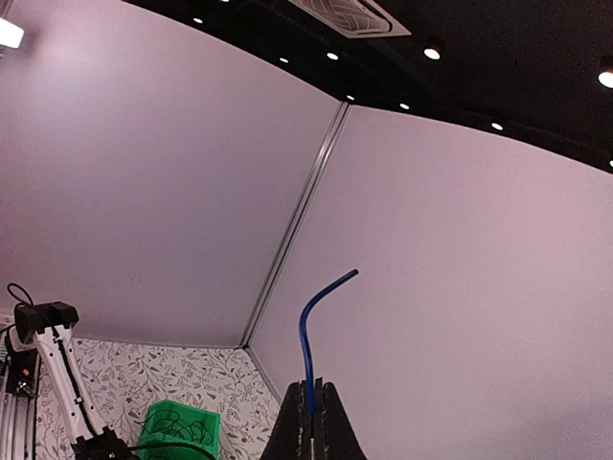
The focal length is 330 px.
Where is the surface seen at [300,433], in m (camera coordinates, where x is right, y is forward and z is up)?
(-0.002, 0.066, -0.048)

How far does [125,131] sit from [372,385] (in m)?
0.891

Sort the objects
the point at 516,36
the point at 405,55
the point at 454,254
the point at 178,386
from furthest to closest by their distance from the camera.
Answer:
1. the point at 405,55
2. the point at 516,36
3. the point at 178,386
4. the point at 454,254

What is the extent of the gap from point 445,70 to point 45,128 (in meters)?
4.151

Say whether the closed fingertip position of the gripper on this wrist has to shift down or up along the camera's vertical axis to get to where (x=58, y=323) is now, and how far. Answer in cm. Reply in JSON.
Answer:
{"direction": "down", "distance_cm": 9.9}

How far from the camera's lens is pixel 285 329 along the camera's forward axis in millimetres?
1033

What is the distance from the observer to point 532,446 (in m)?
0.403

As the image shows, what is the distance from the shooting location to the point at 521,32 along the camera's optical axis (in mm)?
2274

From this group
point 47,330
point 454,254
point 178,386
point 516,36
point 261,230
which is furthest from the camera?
point 516,36

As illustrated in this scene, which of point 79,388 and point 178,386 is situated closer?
point 79,388

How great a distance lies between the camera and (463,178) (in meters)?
0.657

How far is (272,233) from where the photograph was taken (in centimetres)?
107.8

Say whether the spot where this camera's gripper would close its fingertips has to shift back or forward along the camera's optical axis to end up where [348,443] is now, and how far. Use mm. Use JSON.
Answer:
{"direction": "back", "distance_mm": 32}

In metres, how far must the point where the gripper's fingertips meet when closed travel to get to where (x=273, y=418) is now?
0.921

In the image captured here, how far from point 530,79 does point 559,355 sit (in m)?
3.737

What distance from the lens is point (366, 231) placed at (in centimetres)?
85.5

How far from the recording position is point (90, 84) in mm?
634

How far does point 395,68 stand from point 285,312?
3963 millimetres

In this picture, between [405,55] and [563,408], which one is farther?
[405,55]

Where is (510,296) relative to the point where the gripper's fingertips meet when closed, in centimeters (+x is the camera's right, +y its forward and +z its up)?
(38.1, 43.1, -7.7)

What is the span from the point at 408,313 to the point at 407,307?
0.052ft

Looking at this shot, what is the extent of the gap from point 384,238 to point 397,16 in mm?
2375

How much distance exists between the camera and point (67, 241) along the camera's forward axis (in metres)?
0.742

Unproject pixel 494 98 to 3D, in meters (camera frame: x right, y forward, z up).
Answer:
(2.435, 3.555, 1.687)

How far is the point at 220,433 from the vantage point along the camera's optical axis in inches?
28.59

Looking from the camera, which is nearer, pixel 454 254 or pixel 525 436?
pixel 525 436

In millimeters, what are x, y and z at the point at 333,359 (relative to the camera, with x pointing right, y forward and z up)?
(71, 843, -360)
